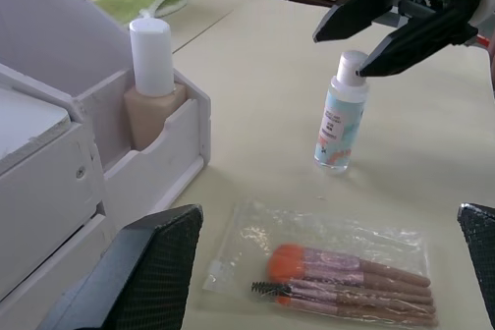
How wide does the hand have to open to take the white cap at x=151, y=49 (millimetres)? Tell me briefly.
Just about 23 mm.
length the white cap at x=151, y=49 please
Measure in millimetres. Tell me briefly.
It comes to about 48 mm.
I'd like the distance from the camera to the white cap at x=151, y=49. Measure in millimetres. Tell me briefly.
Somewhere near 240 mm.
